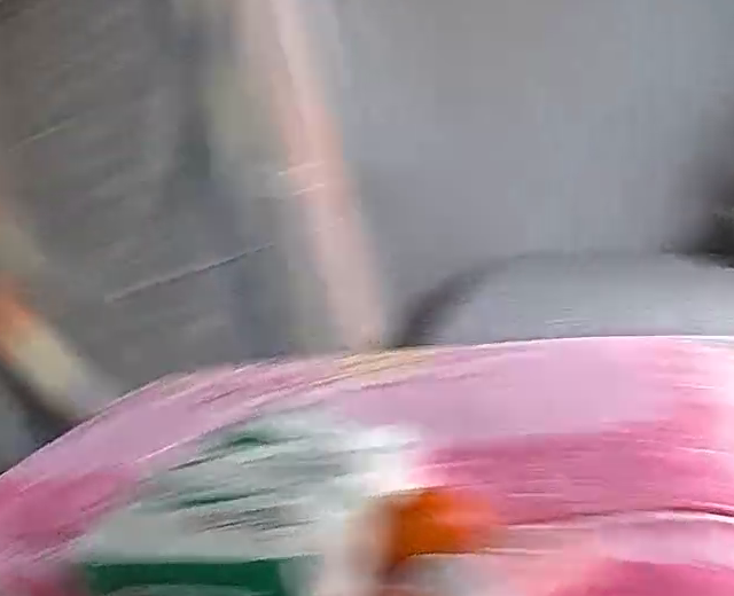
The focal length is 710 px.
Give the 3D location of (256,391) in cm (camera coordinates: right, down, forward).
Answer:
(-12.2, 10.2, 76.8)

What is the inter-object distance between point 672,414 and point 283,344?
1320 millimetres

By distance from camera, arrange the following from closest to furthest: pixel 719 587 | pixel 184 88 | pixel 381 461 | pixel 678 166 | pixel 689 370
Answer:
1. pixel 719 587
2. pixel 381 461
3. pixel 689 370
4. pixel 184 88
5. pixel 678 166

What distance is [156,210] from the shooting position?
5.751 feet

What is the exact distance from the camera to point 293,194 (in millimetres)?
1669

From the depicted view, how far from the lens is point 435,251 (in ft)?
7.058

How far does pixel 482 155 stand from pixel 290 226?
0.687 m

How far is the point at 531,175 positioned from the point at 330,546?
185.8 cm

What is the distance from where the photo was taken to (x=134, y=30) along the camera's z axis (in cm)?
166.1

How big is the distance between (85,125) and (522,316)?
1208mm

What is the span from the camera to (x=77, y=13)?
168.5 centimetres

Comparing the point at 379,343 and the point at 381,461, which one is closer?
the point at 381,461

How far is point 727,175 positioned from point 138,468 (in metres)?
1.881

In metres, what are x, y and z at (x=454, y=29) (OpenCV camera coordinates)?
(0.264, -0.813, 1.987)

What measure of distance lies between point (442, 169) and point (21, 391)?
4.680 ft

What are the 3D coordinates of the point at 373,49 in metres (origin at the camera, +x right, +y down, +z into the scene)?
(0.030, -0.761, 2.052)

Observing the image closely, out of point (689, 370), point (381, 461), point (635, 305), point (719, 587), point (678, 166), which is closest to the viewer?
point (719, 587)

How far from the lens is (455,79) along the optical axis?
2.021 metres

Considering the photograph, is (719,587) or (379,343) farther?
(379,343)

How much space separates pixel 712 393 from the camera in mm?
533

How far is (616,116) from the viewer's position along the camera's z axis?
76.27 inches

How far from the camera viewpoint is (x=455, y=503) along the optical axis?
37.3 centimetres

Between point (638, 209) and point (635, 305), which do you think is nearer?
point (635, 305)
